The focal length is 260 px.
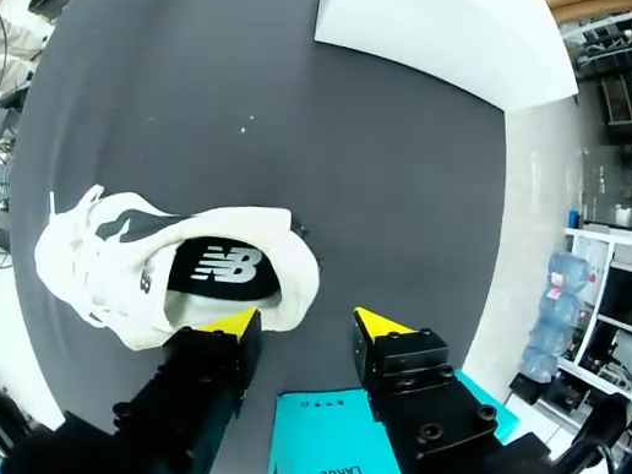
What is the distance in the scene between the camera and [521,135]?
0.880 ft

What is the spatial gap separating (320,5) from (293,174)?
0.196 metres

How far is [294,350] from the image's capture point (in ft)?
0.878

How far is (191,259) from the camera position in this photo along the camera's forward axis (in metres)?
0.194

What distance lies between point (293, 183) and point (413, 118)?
0.156m

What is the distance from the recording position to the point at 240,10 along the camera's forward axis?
7.67 inches

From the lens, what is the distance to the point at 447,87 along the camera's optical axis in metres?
0.260

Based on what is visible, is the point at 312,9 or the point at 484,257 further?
the point at 484,257

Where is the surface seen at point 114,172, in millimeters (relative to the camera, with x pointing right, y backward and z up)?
(-203, -197, 61)

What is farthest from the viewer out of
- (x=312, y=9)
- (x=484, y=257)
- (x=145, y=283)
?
(x=484, y=257)

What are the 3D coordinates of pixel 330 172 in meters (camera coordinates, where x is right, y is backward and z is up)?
(0.014, -0.245, 0.063)

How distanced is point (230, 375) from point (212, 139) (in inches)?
8.30

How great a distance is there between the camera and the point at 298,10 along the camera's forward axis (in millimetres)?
208

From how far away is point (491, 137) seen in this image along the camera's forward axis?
0.940ft

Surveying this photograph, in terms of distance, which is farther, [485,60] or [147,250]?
[485,60]

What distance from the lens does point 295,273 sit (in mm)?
142

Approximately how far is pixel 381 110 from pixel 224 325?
0.252 meters

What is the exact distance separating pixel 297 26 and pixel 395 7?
0.118 meters

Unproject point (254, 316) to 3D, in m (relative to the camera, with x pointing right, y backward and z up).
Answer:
(-0.025, -0.102, -0.033)

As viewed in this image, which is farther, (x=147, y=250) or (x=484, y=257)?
(x=484, y=257)

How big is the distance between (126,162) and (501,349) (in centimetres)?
53.4

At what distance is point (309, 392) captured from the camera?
11.07 inches

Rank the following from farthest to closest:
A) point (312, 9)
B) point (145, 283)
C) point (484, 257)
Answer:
point (484, 257) > point (312, 9) > point (145, 283)
